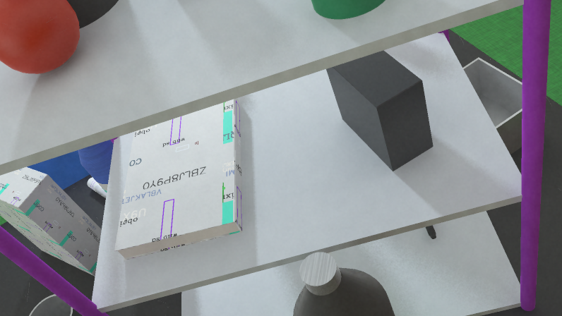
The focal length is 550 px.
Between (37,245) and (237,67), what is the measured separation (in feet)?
2.427

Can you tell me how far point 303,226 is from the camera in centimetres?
56.5

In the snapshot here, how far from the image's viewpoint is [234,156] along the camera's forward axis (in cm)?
63.3

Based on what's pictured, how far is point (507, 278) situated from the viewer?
2.274ft

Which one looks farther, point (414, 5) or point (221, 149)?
point (221, 149)

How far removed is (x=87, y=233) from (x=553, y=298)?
2.209 ft

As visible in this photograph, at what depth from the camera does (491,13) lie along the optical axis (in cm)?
36.6

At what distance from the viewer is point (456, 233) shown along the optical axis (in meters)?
0.754

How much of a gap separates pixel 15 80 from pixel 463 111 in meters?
0.447

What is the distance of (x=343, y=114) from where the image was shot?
2.065ft

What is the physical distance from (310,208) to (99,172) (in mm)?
375

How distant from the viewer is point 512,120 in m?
0.773

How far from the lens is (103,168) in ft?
2.625

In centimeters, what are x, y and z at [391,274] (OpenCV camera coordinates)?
(14.8, 15.6, 74.4)

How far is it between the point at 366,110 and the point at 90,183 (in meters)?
0.682

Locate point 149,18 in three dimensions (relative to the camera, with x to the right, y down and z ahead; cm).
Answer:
(-11.6, -12.3, 48.8)

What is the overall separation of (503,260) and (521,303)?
0.061 m

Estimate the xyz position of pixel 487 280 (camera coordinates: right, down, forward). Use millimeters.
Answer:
(259, 154, 699)

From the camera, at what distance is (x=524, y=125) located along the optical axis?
1.447 feet
